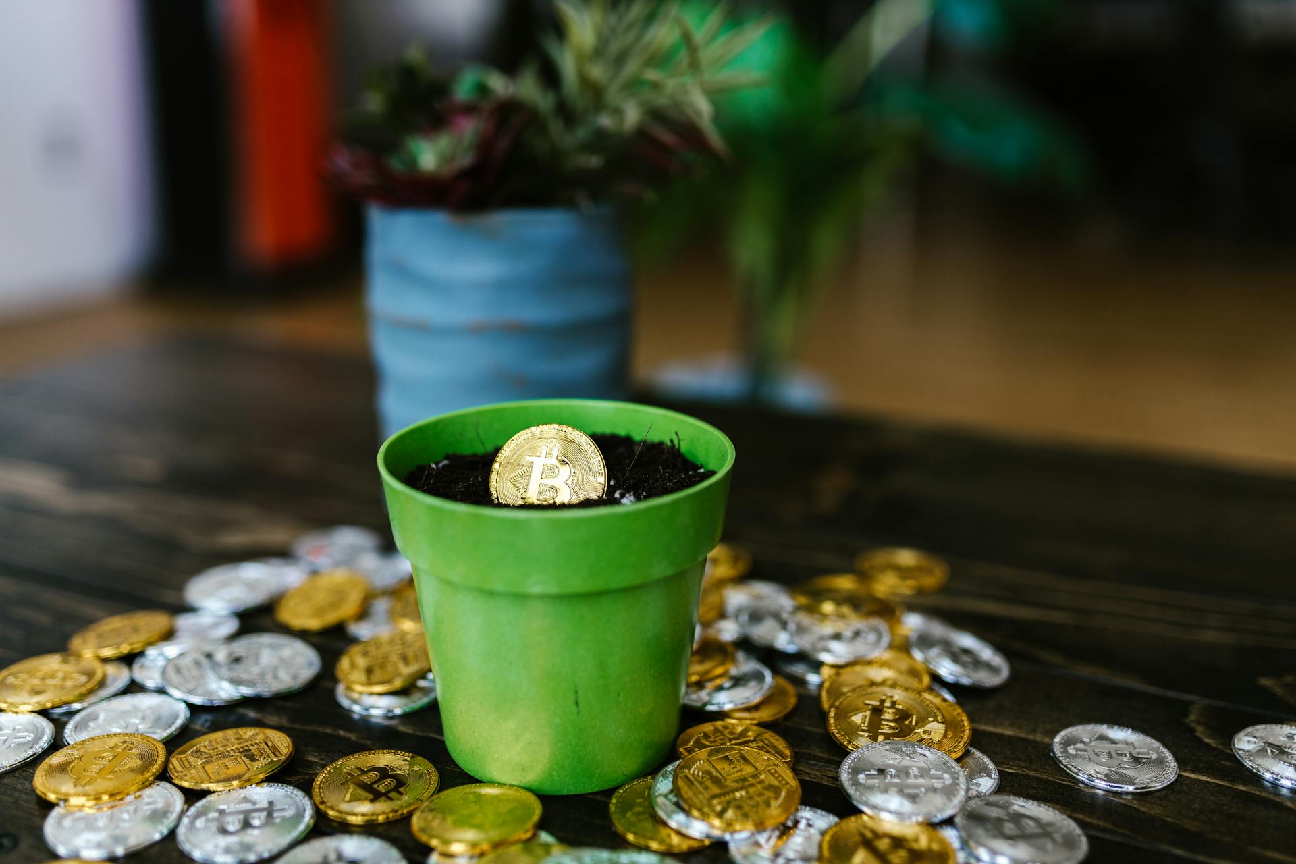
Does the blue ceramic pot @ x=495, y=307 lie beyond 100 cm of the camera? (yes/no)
No
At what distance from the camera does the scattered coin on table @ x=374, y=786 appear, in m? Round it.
Roughly 0.41 m from the viewpoint.
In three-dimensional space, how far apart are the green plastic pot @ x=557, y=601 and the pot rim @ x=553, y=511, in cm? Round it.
~3 cm
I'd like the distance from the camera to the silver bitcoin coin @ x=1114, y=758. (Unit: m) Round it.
Somewhere near 0.43 m.
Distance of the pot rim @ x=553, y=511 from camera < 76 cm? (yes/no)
Yes
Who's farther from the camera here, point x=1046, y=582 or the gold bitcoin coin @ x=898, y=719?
Farther: point x=1046, y=582
